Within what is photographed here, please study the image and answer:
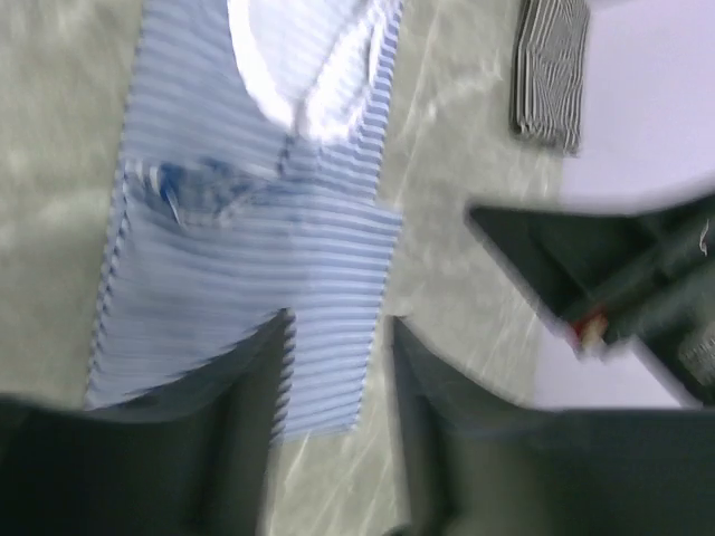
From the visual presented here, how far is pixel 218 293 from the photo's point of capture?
0.913 ft

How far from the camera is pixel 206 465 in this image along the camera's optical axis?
7.4cm

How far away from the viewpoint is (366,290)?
1.248 ft

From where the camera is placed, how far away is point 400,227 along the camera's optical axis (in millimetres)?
405

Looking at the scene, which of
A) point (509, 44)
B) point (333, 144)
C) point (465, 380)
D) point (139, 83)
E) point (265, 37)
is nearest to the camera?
point (465, 380)

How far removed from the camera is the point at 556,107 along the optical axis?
56.1 centimetres

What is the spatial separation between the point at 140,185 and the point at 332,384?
21.5 centimetres

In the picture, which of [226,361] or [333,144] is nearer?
[226,361]

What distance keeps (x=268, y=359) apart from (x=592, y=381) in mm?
689

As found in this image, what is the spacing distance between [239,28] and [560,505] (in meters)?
0.292

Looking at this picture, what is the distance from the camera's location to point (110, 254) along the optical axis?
229 mm

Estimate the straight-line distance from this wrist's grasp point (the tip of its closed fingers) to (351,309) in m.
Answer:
0.221

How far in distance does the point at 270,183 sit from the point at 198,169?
0.052 metres

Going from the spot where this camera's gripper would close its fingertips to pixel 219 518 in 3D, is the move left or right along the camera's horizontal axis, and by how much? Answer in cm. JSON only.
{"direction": "left", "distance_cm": 2.0}

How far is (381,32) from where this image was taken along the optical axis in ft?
1.144

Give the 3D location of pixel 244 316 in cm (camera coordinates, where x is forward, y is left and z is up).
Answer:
(29.4, 7.5, -3.1)

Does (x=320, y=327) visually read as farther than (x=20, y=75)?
Yes

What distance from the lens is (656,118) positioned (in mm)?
626

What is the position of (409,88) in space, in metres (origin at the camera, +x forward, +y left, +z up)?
(0.388, -0.048, 0.162)

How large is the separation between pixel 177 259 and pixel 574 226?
219 millimetres

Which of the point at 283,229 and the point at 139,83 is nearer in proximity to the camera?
the point at 139,83

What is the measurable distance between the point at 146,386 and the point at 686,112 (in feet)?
2.419

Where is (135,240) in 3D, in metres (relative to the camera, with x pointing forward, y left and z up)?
(0.238, 0.121, 0.017)

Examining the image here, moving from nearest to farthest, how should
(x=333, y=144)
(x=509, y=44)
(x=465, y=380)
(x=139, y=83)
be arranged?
1. (x=465, y=380)
2. (x=139, y=83)
3. (x=333, y=144)
4. (x=509, y=44)

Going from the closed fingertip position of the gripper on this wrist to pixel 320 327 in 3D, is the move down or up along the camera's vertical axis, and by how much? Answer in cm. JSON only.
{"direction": "down", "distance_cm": 2.7}

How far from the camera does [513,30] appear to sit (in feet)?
1.671

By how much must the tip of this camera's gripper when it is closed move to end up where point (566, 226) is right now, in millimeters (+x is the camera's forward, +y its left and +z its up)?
(71, -113, 40)
